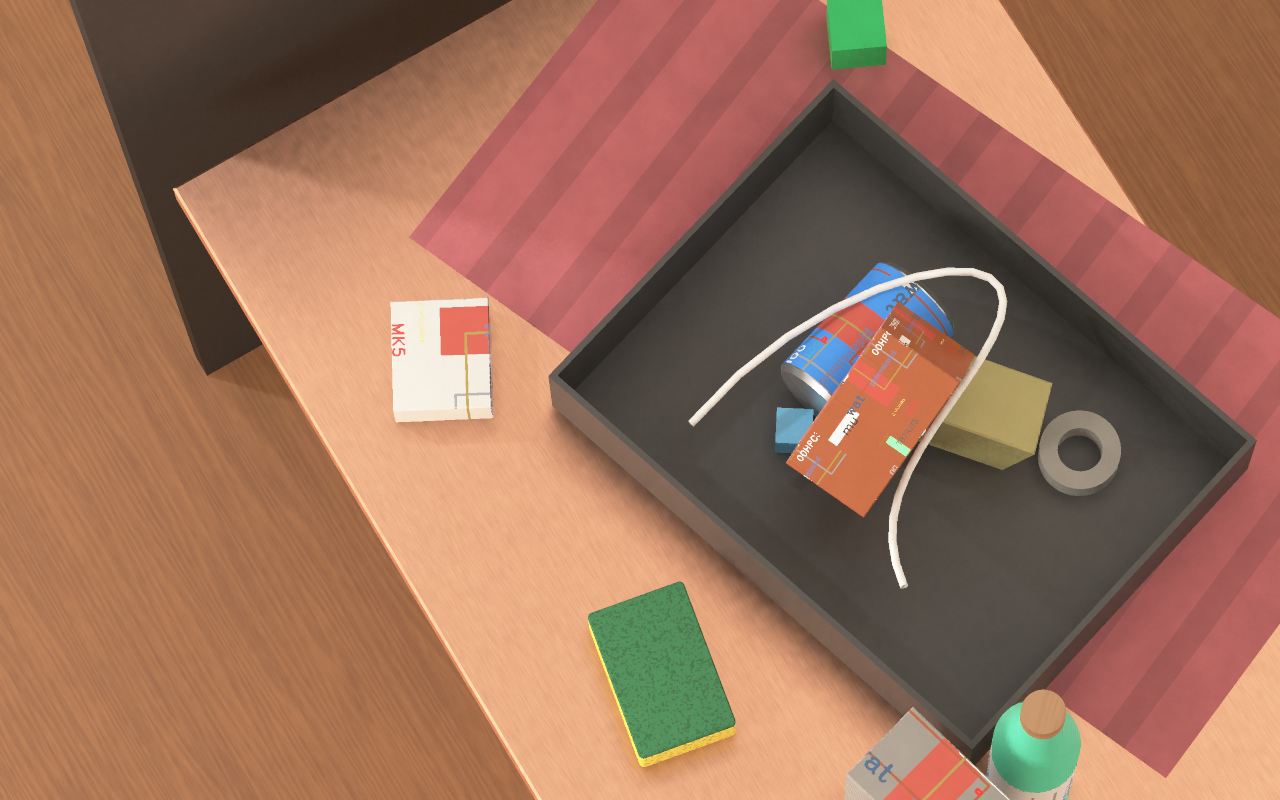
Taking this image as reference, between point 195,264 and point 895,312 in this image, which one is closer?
point 895,312

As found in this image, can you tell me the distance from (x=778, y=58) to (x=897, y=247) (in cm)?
17.0

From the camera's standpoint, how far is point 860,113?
382.7 cm

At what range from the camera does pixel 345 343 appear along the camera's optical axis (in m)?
3.860

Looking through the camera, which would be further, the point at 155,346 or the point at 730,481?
the point at 155,346

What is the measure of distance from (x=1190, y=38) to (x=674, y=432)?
95.2 centimetres

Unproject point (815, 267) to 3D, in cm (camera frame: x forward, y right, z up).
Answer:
(386.5, 12.7, 9.6)

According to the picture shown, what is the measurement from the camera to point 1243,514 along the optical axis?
12.496 ft

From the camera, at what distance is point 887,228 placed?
3.872 meters

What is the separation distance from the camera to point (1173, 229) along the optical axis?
14.939 feet

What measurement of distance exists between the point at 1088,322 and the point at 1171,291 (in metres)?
0.082

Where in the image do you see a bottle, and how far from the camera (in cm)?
(1035, 749), 357.7 cm

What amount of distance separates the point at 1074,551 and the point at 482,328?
1.483 feet

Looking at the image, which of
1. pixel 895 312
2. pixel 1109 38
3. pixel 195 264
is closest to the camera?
pixel 895 312

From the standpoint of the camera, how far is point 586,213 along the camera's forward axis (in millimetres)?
3883

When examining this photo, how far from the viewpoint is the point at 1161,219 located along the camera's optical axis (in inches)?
179.37

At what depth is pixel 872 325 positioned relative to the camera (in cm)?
377.4

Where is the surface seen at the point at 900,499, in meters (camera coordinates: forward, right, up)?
(3.714, 0.181, -0.069)
